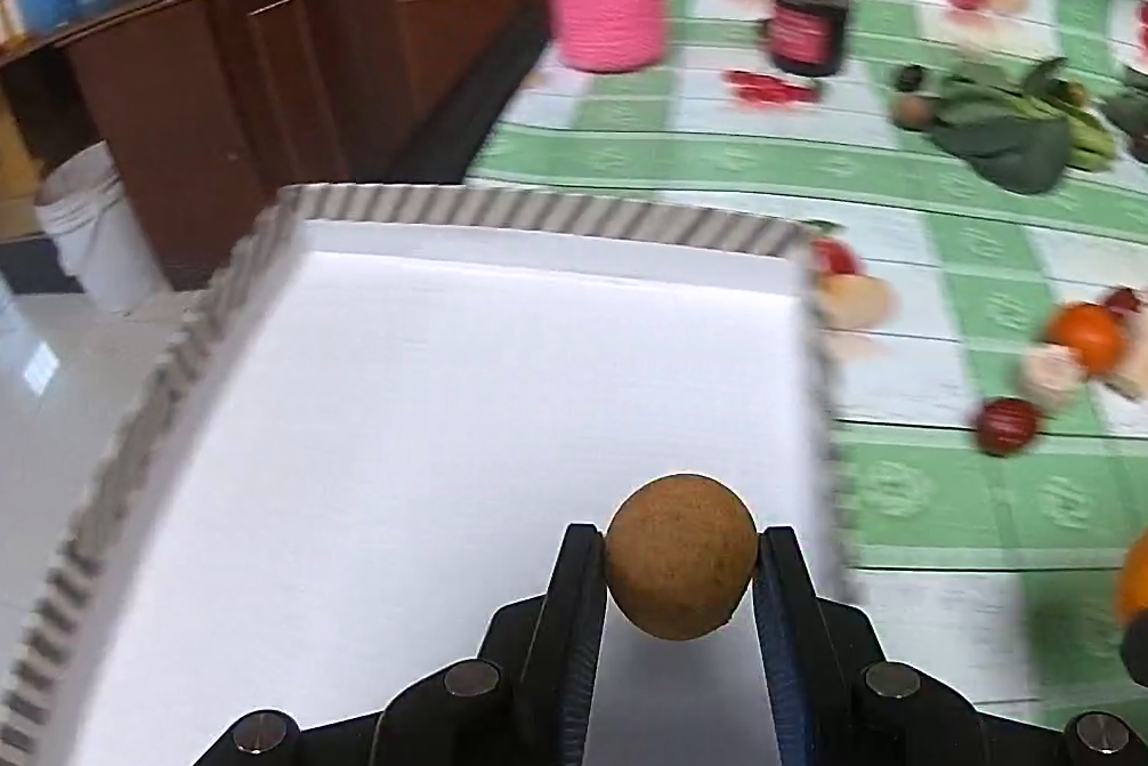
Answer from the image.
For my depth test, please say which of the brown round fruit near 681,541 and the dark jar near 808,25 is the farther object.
The dark jar.
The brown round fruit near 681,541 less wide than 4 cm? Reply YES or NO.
YES.
